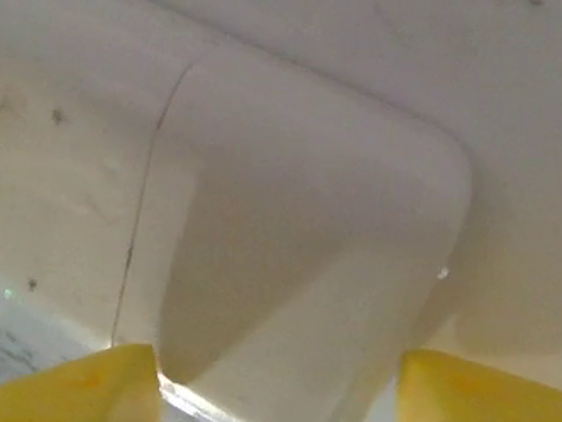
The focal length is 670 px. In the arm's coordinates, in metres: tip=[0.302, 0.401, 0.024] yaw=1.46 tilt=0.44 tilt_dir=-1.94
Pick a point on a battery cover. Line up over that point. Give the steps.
Battery cover: at (292, 202)
Going straight down, the gripper lands at: (278, 379)
Gap right in the image ≈ 0.003 m
Gap up in the image ≈ 0.029 m
Image right, in the arm's axes = (cos(yaw), sin(yaw)) = (cos(1.46), sin(1.46)) = (0.111, 0.994)
Image up, in the arm's axes = (-sin(yaw), cos(yaw)) = (-0.994, 0.111)
Move = gap right × image right + gap up × image up = 0.003 × (0.111, 0.994) + 0.029 × (-0.994, 0.111) = (-0.028, 0.006) m
Goal = tip + move = (0.302, 0.401) + (-0.028, 0.006) = (0.274, 0.407) m
Distance to move = √((-0.028)² + 0.006²) = 0.029 m
Lined up before moving (within 0.02 m)? 0.029 ≥ 0.02, so no
